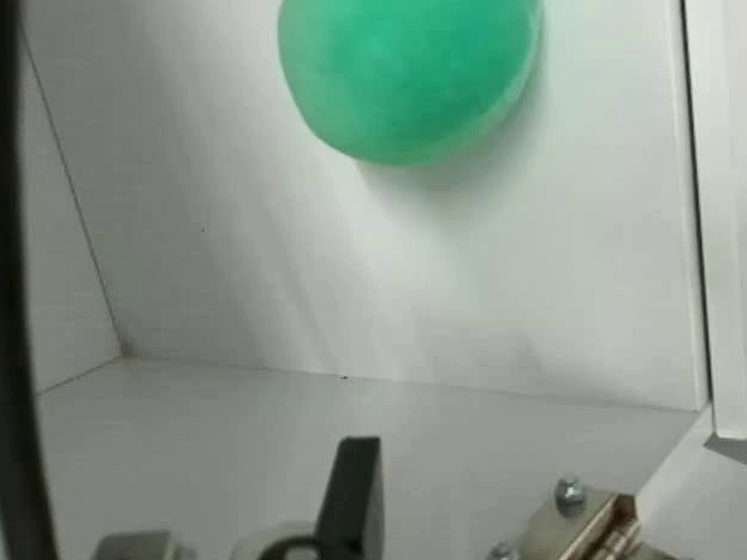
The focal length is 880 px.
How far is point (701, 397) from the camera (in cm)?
24.9
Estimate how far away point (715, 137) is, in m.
0.23
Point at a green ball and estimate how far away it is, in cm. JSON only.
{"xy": [411, 46], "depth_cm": 19.9}
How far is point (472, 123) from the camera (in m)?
0.22
